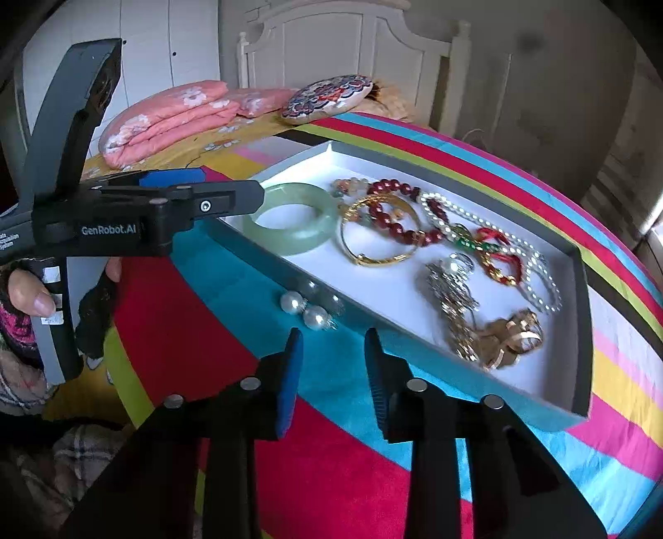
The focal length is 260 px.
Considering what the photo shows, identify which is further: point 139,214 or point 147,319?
point 147,319

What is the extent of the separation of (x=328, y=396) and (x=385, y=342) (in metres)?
0.04

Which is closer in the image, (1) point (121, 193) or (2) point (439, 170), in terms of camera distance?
(1) point (121, 193)

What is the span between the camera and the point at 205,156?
69.8cm

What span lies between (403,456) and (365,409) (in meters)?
0.03

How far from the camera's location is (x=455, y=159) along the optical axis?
0.33 meters

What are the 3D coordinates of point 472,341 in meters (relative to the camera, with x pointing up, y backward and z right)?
(-0.038, -0.127, 0.079)

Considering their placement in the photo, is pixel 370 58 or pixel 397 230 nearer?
pixel 397 230

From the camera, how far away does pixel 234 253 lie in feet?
0.60

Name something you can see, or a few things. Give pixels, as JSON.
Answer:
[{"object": "jewelry box", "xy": [582, 332]}]

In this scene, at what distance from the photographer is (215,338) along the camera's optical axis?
0.14 meters

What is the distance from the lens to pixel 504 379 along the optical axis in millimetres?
118

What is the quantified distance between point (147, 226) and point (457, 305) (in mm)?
162

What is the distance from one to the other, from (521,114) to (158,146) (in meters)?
1.49

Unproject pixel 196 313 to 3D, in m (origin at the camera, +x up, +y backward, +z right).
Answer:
(-0.025, -0.148, -0.088)

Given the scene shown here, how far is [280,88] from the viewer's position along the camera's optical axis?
127.7 centimetres

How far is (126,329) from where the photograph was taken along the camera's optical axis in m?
0.13

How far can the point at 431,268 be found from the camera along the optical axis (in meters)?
0.16
